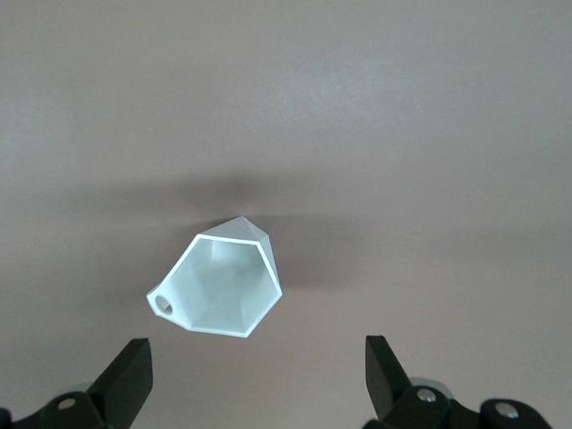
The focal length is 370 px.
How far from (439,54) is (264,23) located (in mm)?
159

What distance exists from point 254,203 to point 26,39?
0.254 metres

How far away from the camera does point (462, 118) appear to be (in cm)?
33.7

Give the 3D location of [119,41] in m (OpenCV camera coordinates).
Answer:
(-0.151, -0.156, 0.323)

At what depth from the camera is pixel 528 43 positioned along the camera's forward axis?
0.323m

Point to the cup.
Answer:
(226, 290)

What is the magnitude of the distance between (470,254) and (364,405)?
7.92 inches

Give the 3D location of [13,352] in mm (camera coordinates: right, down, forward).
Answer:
(-295, 150, 390)

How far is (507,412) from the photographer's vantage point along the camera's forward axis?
94 millimetres

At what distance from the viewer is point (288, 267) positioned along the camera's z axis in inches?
14.55

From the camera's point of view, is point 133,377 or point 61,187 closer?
point 133,377

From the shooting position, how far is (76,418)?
0.318 feet

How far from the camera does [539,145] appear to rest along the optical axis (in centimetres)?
34.3

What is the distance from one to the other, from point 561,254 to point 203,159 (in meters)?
0.368

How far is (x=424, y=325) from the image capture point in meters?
0.383

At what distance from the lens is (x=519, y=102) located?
33.4cm

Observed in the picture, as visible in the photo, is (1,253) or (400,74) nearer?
(400,74)

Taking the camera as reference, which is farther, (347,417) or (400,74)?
(347,417)
